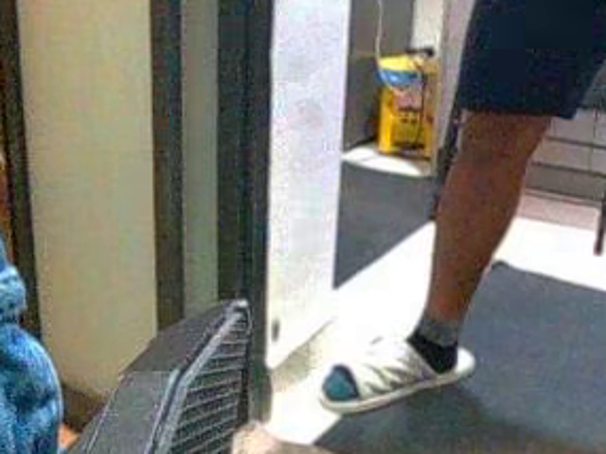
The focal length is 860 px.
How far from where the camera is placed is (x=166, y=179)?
0.98 m

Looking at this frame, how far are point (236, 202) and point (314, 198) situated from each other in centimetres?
18.0

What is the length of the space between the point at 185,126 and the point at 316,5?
0.884 ft

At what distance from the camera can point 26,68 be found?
3.616ft

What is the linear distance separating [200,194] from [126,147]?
102 millimetres

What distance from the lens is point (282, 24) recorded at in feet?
3.51

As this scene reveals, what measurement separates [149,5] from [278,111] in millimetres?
226

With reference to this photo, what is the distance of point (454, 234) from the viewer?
1203 mm

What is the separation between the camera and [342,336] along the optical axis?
146.3 cm

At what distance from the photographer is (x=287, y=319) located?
1.23m

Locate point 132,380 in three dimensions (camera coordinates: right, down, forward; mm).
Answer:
(-18, 16, 92)

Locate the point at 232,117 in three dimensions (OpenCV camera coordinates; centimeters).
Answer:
(-8.4, -13.2, 104.7)

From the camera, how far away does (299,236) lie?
47.95 inches

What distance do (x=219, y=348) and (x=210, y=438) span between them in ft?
0.04

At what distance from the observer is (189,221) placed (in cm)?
104.5

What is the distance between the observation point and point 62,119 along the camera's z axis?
108.5 cm

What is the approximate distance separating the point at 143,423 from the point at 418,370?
4.068ft

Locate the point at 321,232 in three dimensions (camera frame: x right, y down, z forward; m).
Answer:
(0.028, 0.008, 1.268)
